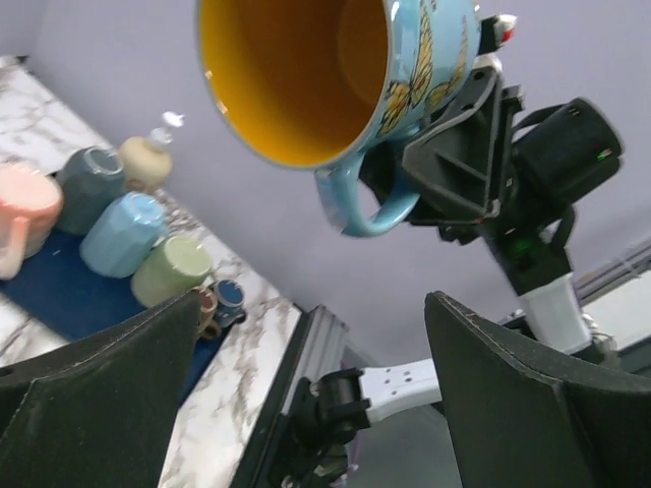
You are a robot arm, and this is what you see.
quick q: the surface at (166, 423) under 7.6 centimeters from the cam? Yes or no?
No.
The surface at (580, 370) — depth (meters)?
0.074 meters.
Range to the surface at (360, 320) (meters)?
0.890 meters.
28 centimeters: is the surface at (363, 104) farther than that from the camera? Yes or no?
No.
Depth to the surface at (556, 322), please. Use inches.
15.2 inches.
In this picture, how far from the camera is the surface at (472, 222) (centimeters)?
24.5 centimeters.
